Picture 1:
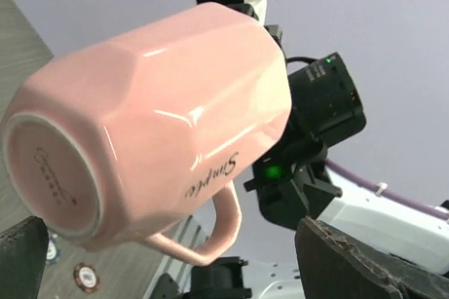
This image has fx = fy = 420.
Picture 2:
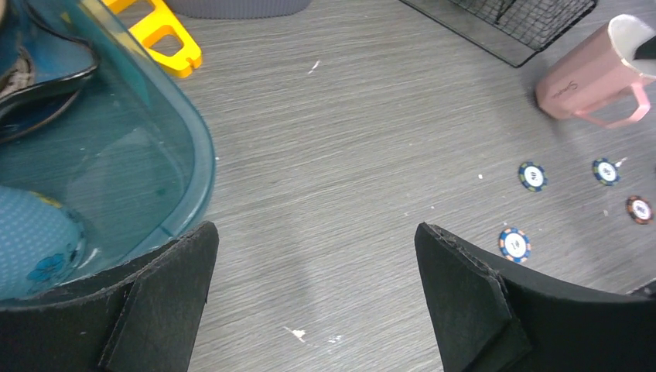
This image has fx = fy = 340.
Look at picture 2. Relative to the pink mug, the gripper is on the left.
